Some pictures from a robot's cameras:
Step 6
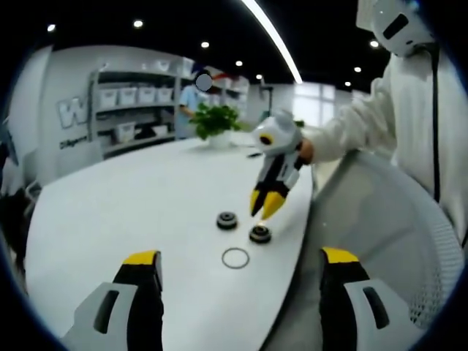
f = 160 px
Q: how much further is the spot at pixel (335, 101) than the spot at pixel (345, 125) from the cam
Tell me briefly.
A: 11.6 feet more distance.
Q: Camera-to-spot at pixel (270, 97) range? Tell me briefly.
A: 7.1 feet from the camera.
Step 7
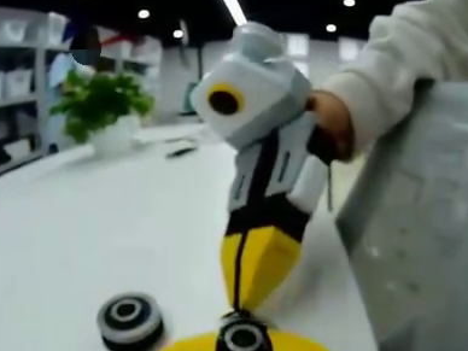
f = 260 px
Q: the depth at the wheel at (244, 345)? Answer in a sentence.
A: It's roughly 0.4 feet from the lens.
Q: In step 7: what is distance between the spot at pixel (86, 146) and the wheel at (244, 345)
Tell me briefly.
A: Just about 4.7 feet.
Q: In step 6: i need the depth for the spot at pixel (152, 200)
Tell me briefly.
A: 1.3 feet, roughly.
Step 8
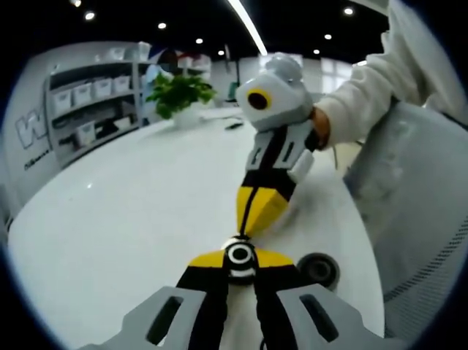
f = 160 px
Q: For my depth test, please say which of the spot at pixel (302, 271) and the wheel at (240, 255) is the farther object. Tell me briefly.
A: The wheel at (240, 255), by depth.
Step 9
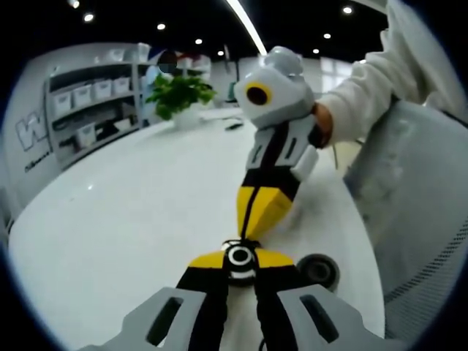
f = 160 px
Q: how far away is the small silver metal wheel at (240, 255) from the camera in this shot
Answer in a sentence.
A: The small silver metal wheel at (240, 255) sits about 0.4 feet away.
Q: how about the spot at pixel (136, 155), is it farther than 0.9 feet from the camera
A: yes
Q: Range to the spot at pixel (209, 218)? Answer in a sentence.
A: It's about 0.6 feet away.
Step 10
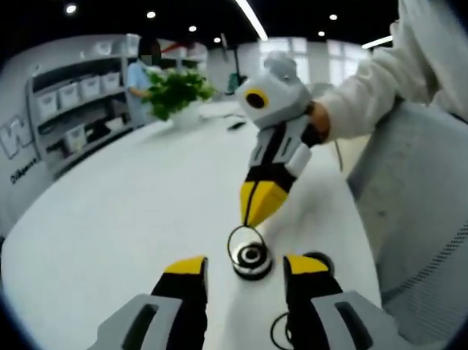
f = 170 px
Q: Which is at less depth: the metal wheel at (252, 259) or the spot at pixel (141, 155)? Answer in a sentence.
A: I'd say the metal wheel at (252, 259).
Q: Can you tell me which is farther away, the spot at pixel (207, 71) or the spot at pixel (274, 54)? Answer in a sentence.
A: It's the spot at pixel (207, 71).
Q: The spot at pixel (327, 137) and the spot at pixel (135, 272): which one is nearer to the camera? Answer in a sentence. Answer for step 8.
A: The spot at pixel (135, 272) is closest.
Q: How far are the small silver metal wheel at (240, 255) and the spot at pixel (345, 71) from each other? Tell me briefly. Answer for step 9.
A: Estimated: 19.0 feet.
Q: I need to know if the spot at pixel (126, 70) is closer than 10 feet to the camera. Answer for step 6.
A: yes
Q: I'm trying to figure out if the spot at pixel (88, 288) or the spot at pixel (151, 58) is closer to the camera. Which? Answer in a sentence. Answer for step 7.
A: The spot at pixel (88, 288) is nearer.
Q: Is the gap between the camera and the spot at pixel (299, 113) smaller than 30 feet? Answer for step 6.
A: yes
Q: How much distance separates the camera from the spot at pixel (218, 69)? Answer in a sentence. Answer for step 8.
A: Its depth is about 13.5 feet.
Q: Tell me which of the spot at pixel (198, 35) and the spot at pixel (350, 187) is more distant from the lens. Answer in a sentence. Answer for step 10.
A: The spot at pixel (198, 35) is further.
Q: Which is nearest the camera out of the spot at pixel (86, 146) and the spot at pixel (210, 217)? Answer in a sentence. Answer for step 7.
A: The closer one is the spot at pixel (210, 217).
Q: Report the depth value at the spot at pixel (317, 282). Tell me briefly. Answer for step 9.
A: About 0.3 feet from the camera.
